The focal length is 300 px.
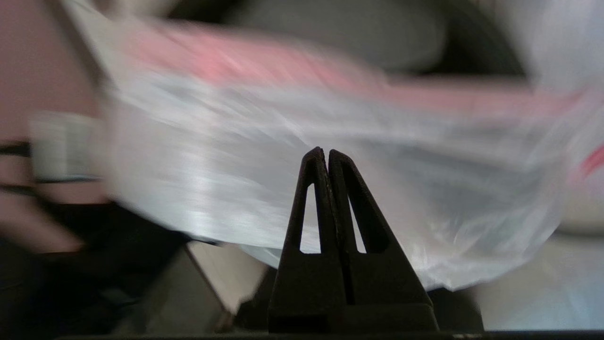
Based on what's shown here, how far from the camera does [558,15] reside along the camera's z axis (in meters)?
0.265

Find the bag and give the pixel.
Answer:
(236,156)

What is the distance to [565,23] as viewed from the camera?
0.863 ft

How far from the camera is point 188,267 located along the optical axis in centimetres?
96.1

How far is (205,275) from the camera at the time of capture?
98.7cm

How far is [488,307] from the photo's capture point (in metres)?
0.625
